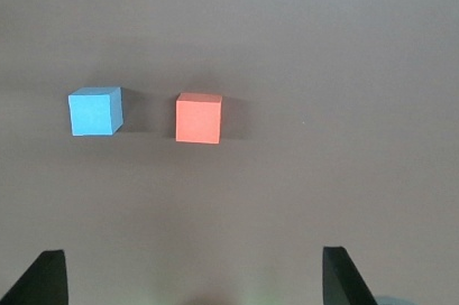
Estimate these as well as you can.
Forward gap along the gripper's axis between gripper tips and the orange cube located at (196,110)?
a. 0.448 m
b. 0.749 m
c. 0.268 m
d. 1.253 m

a

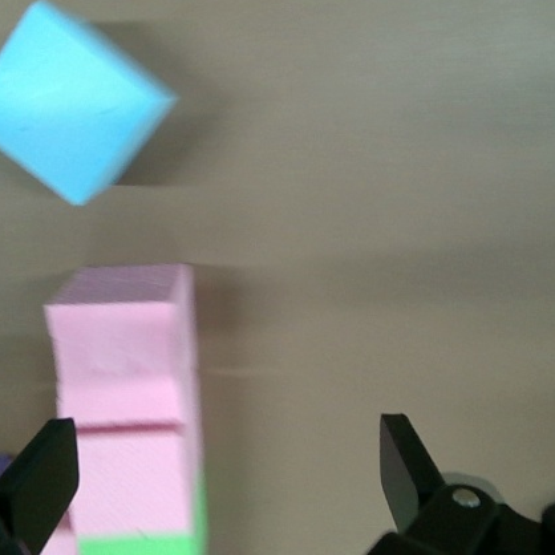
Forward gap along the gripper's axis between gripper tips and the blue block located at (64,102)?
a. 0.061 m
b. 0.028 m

a

